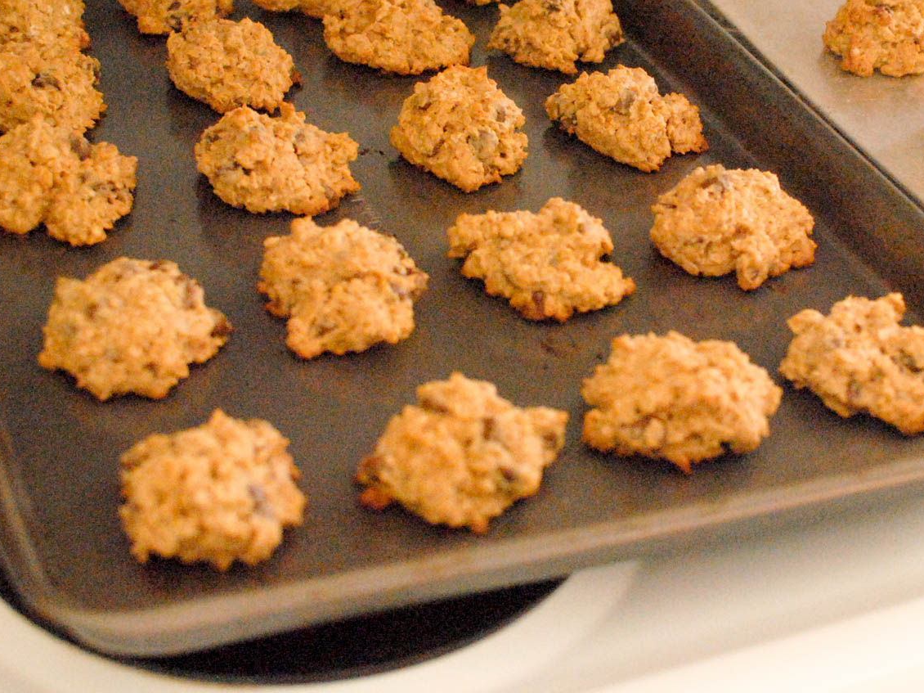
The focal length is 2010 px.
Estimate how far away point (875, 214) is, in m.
0.72
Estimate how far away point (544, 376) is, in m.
0.66
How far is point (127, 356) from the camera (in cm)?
62.4
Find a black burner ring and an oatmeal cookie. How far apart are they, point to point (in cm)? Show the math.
Black burner ring: at (302, 643), depth ≈ 56.4 cm
Oatmeal cookie: at (461, 454), depth ≈ 58.8 cm
Offset across the image ≈ 6.6 cm
Depth offset = 58.8 - 56.4 = 2.4 cm
Distance = √(offset across the image² + depth offset²) = √(6.6² + 2.4²) = 7.0 cm
